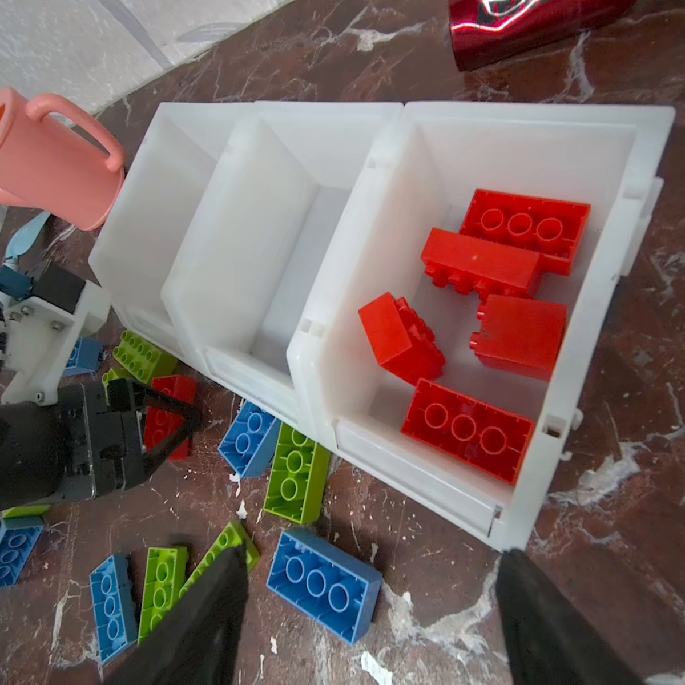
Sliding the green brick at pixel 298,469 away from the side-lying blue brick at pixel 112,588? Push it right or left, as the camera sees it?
right
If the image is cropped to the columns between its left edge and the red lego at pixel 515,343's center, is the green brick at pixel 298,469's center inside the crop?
yes
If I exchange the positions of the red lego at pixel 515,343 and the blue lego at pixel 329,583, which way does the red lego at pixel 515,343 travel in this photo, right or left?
left
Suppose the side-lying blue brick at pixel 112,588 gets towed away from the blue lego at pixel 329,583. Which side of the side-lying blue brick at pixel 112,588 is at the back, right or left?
right
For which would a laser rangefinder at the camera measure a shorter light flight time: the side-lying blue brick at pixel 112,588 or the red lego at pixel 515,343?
the red lego
